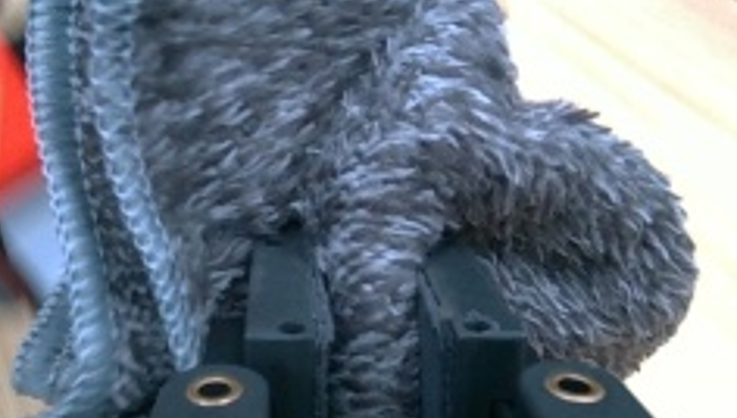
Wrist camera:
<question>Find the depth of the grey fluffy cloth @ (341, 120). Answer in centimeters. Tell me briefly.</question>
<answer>Close to 9.6cm.</answer>
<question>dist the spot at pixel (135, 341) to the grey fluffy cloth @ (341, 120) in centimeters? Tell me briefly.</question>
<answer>4.2cm or so.</answer>
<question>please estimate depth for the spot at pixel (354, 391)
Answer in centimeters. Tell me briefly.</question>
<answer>I'd say 8.4cm.</answer>
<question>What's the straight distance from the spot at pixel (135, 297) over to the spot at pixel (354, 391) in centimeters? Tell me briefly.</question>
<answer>roughly 3.2cm</answer>
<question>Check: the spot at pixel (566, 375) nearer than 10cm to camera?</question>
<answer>Yes.</answer>
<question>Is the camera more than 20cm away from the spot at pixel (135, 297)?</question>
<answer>No.</answer>
